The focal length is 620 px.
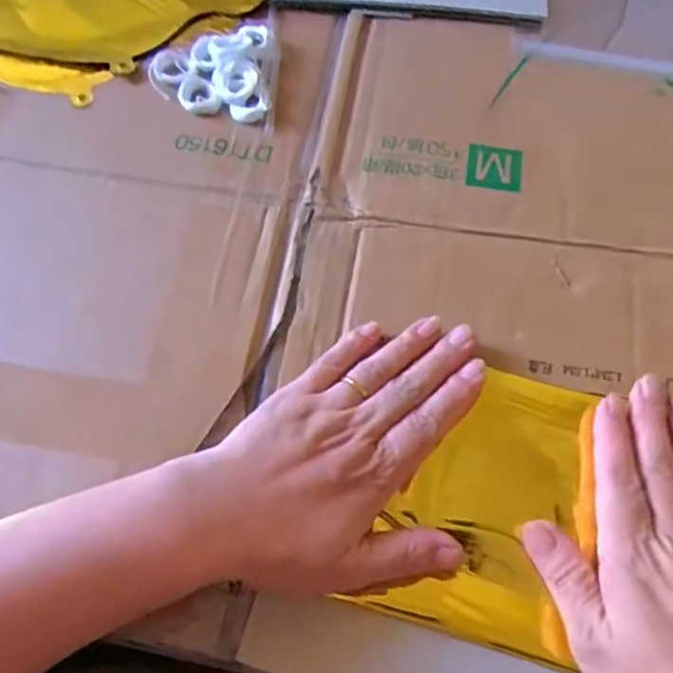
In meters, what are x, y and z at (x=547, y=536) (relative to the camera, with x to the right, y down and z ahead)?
(0.095, 0.090, 0.277)

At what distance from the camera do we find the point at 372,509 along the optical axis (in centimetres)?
28.0

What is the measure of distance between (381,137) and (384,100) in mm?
33

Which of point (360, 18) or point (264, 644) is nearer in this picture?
point (264, 644)

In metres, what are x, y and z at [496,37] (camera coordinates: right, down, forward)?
(0.113, -0.212, 0.438)

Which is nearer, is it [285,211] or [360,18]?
[285,211]

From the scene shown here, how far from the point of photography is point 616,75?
42.2 centimetres

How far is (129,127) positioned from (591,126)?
302 millimetres

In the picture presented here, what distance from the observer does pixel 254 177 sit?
39.0cm

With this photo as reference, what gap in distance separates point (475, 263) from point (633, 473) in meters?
0.139

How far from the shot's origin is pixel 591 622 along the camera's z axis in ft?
0.833

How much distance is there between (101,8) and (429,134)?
10.49 inches

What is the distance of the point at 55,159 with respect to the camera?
15.84 inches

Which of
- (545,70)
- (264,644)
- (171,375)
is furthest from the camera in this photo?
(545,70)

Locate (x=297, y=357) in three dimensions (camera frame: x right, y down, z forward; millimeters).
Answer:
(-21, 12, 337)

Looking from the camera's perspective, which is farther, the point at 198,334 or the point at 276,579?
the point at 198,334

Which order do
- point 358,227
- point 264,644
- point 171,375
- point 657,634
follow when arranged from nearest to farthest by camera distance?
point 657,634
point 264,644
point 171,375
point 358,227

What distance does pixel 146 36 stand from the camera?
0.437m

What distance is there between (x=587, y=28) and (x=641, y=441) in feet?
1.062

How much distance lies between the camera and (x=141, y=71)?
428 millimetres

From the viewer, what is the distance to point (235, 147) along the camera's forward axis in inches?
15.81

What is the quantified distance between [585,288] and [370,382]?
138 millimetres

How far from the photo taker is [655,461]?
290 mm
